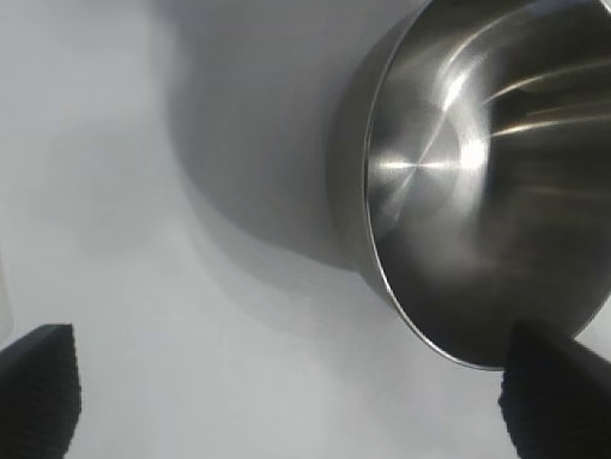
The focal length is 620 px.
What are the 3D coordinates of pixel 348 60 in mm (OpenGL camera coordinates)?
(26, 103, -376)

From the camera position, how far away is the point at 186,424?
349 millimetres

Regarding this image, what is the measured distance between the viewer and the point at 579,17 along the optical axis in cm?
31.7

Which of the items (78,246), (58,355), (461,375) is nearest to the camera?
(58,355)

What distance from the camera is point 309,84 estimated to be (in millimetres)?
365

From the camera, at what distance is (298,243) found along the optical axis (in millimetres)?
370

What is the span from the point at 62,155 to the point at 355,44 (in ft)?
0.603

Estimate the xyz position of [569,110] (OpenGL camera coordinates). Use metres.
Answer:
(0.151, 0.068, -0.358)

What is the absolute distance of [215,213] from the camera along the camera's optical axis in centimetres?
34.3

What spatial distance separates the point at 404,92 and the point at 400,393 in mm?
201

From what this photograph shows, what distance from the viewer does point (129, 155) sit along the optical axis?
12.51 inches

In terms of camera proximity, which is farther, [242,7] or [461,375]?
[461,375]

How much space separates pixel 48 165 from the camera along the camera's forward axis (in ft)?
0.981

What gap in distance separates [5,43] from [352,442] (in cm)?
30.7

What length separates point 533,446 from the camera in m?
0.113

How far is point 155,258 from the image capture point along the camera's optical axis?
1.083 feet

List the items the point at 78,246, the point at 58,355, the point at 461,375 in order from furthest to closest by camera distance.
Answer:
the point at 461,375
the point at 78,246
the point at 58,355

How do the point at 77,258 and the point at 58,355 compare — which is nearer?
the point at 58,355

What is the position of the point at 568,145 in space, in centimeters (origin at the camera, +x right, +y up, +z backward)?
(15.4, 4.9, -36.5)

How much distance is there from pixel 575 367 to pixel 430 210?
0.294 meters

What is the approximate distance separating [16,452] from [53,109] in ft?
0.761

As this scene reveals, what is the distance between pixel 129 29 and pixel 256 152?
0.304 ft

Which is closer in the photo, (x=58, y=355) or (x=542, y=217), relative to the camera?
(x=58, y=355)
